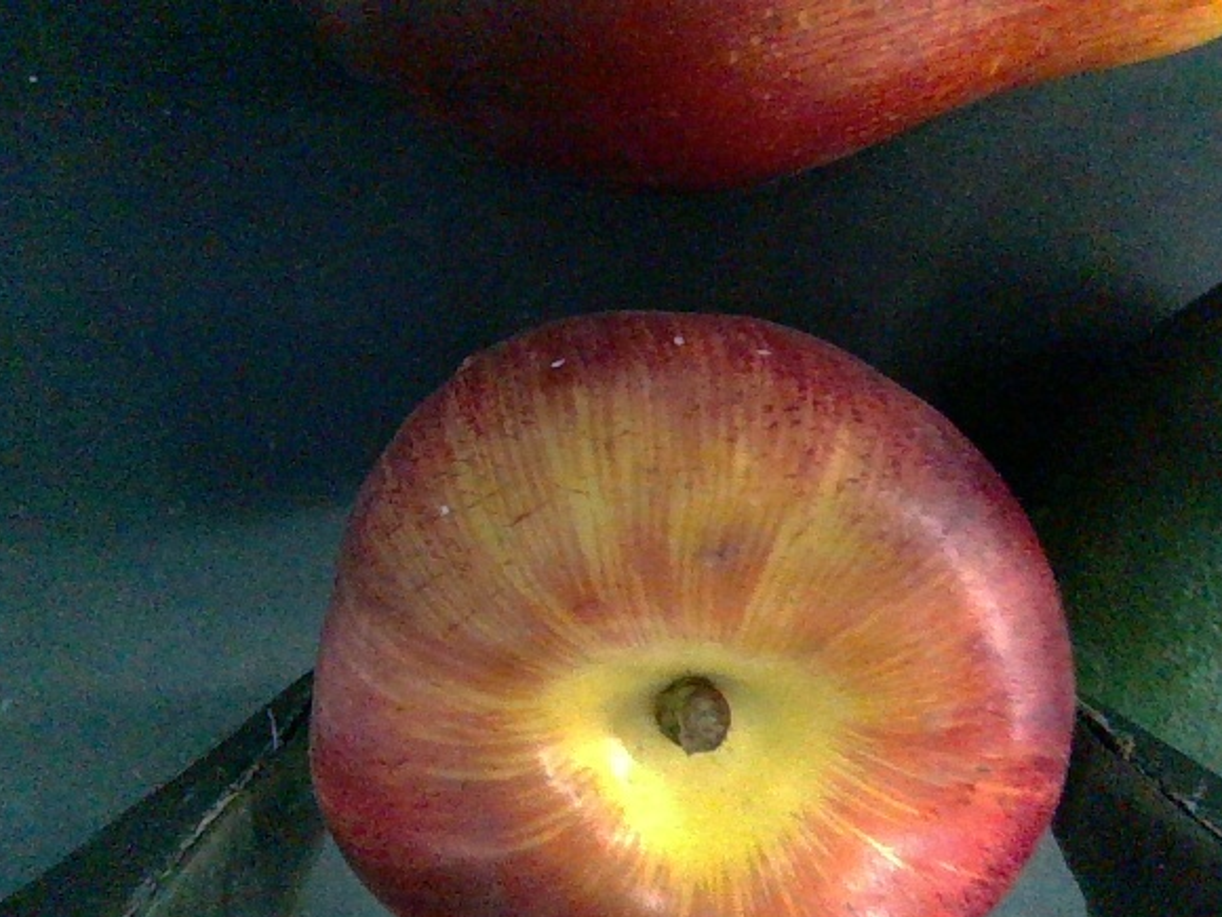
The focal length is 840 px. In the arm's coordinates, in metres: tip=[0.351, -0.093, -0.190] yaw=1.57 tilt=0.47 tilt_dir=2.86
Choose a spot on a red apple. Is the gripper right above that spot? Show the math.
Red apple: at (690, 673)
Where the gripper would land: (681, 704)
Error right in the picture ≈ -0.006 m
Error up in the picture ≈ 0.012 m
Picture right, in the arm's axes = (cos(yaw), sin(yaw)) = (cos(1.57), sin(1.57)) = (0.001, 1.000)
Picture up, in the arm's axes = (-sin(yaw), cos(yaw)) = (-1.000, 0.001)
Move = error right * picture right + error up * picture up = -0.006 * (0.001, 1.000) + 0.012 * (-1.000, 0.001) = (-0.012, -0.006) m
New position = tip + move = (0.351, -0.093) + (-0.012, -0.006) = (0.339, -0.099) m
Length of the move = sqrt((-0.012)^2 + (-0.006)^2) = 0.013 m
Lined up (within 0.02 m)? 0.013 < 0.02, so yes
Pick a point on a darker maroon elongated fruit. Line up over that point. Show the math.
Darker maroon elongated fruit: at (740, 72)
Where the gripper would land: (681, 704)
Error right in the picture ≈ -0.003 m
Error up in the picture ≈ 0.061 m
Picture right, in the arm's axes = (cos(yaw), sin(yaw)) = (cos(1.57), sin(1.57)) = (0.001, 1.000)
Picture up, in the arm's axes = (-sin(yaw), cos(yaw)) = (-1.000, 0.001)
Move = error right * picture right + error up * picture up = -0.003 * (0.001, 1.000) + 0.061 * (-1.000, 0.001) = (-0.061, -0.003) m
New position = tip + move = (0.351, -0.093) + (-0.061, -0.003) = (0.290, -0.096) m
Length of the move = sqrt((-0.061)^2 + (-0.003)^2) = 0.061 m
Lined up before moving (within 0.02 m)? 0.061 >= 0.02, so no
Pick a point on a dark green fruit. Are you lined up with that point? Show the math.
Dark green fruit: at (1208, 547)
Where the gripper would land: (681, 704)
Error right in the picture ≈ 0.047 m
Error up in the picture ≈ 0.022 m
Picture right, in the arm's axes = (cos(yaw), sin(yaw)) = (cos(1.57), sin(1.57)) = (0.001, 1.000)
Picture up, in the arm's axes = (-sin(yaw), cos(yaw)) = (-1.000, 0.001)
Move = error right * picture right + error up * picture up = 0.047 * (0.001, 1.000) + 0.022 * (-1.000, 0.001) = (-0.022, 0.047) m
New position = tip + move = (0.351, -0.093) + (-0.022, 0.047) = (0.329, -0.046) m
Length of the move = sqrt((-0.022)^2 + 0.047^2) = 0.052 m
Lined up (within 0.02 m)? 0.052 >= 0.02, so no
